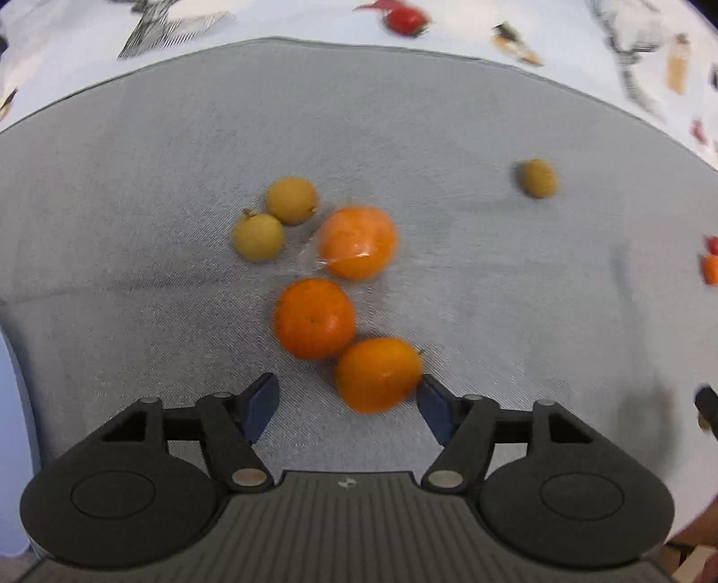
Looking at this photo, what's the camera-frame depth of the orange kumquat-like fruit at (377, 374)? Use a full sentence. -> The depth at the orange kumquat-like fruit at (377, 374) is 13.4 cm.
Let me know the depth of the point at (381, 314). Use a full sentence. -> The camera is separated from the point at (381, 314) by 16.0 cm.
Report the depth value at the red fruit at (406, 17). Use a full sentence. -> Seen from the camera, the red fruit at (406, 17) lies at a depth of 20.7 cm.
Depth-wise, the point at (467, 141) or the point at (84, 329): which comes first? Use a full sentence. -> Weighing the point at (467, 141) against the point at (84, 329) for camera distance, the nearer is the point at (84, 329).
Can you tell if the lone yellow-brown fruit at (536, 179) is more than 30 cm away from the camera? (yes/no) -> No.
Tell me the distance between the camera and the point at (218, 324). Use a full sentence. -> Looking through the camera, the point at (218, 324) is about 15.1 cm away.
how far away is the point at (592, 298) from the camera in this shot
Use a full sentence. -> From where the picture was taken, the point at (592, 298) is about 17.5 cm away.
